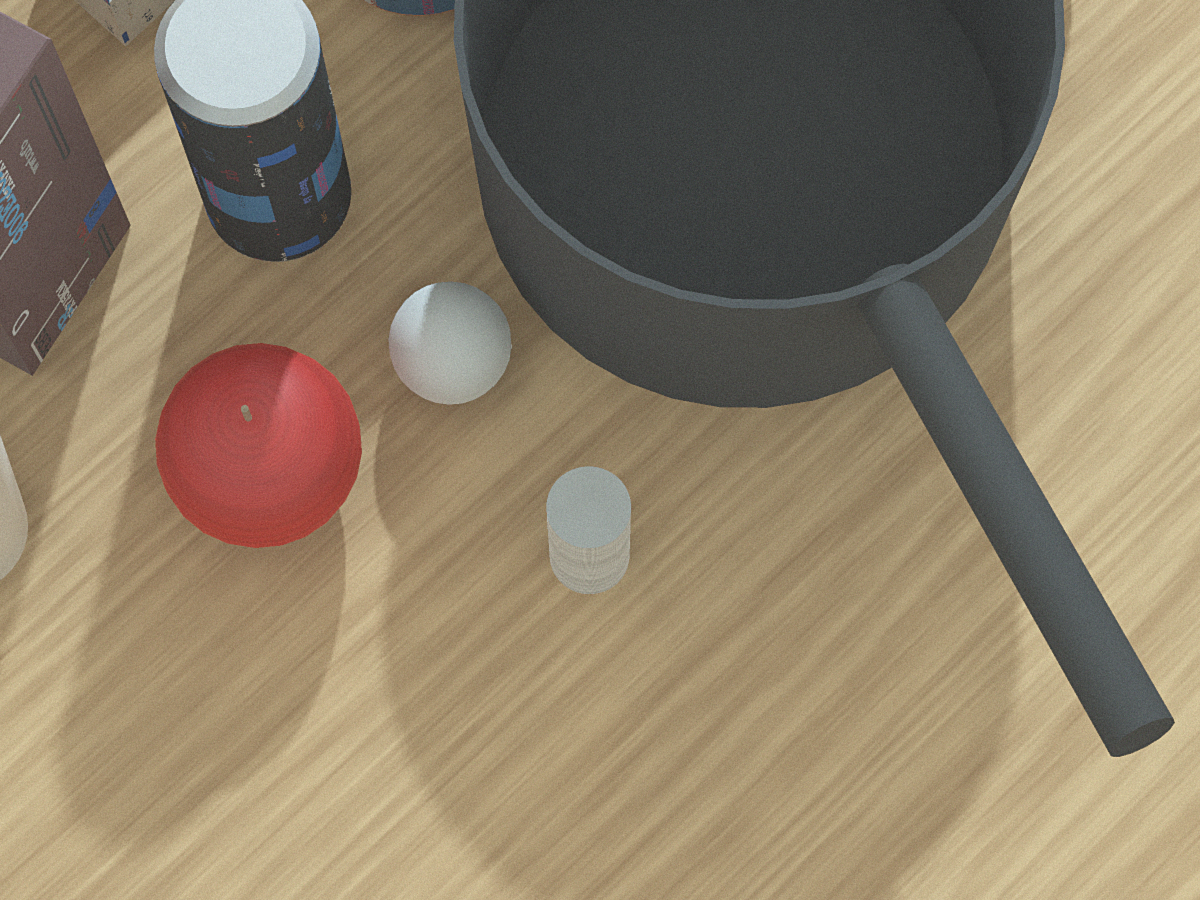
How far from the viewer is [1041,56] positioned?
3.258ft

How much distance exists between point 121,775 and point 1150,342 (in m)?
0.393

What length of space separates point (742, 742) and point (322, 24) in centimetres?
30.8

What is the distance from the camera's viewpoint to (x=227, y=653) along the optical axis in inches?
40.39

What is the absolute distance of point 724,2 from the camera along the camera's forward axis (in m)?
1.091

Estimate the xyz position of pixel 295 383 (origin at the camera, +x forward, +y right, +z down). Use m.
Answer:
(0.991, -0.102, -0.022)

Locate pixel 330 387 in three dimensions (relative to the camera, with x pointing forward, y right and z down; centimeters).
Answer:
(100.1, -9.1, -2.1)

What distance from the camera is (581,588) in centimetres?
102.5

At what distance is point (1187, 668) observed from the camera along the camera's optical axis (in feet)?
3.360

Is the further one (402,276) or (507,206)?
(402,276)

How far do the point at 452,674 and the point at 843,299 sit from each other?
0.198 m

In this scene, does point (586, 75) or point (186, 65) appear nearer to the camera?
point (186, 65)

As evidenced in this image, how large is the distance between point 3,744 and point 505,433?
20.4 centimetres

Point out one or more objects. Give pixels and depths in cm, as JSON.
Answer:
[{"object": "can", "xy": [256, 122], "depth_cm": 94.2}, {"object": "cylinder", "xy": [589, 529], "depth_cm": 97.3}]

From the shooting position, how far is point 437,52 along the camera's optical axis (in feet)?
3.577

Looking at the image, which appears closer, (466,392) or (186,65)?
(186,65)

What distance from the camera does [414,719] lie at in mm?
1019

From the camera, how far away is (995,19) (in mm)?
1050
